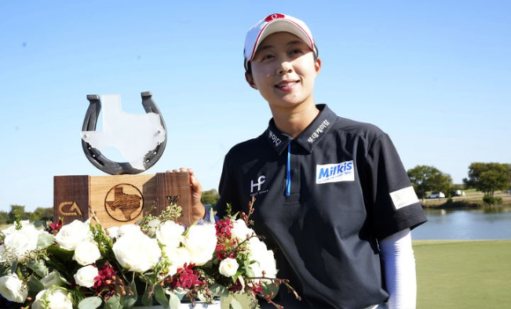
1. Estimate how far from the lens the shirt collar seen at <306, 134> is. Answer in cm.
198.9 cm.
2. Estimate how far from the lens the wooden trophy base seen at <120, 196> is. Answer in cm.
231.3 cm.
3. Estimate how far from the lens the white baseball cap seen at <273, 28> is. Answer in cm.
197.3 cm.
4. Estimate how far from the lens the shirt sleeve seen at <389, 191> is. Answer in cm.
188.9 cm.
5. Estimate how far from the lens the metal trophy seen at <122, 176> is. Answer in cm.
230.8 cm.
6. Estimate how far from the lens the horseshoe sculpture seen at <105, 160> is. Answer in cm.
233.9 cm.
